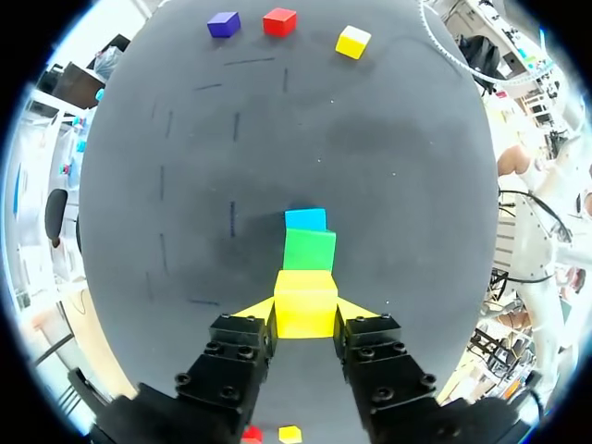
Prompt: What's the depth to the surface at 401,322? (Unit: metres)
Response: Looking through the camera, the surface at 401,322 is about 0.195 m away.

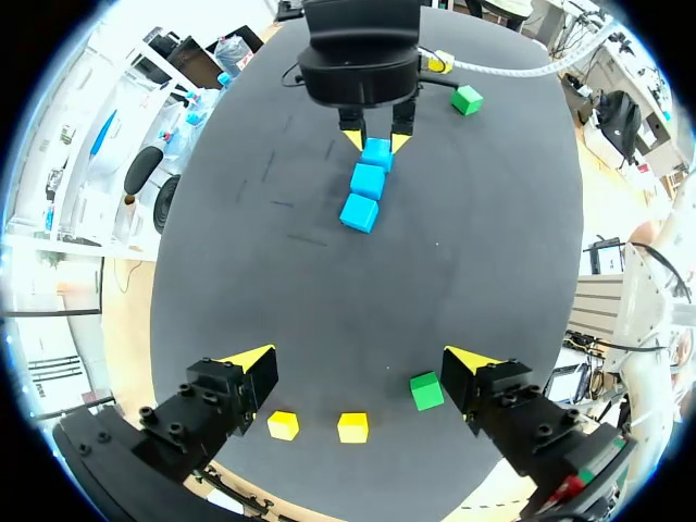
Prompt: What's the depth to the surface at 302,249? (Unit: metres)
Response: Looking through the camera, the surface at 302,249 is about 0.268 m away.

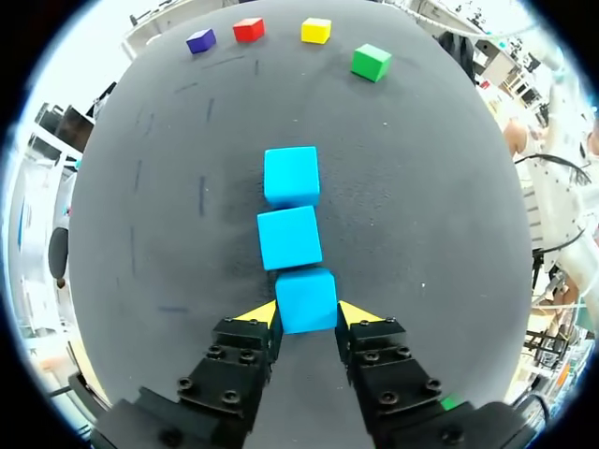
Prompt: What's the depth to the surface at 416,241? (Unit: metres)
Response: Looking through the camera, the surface at 416,241 is about 0.131 m away.

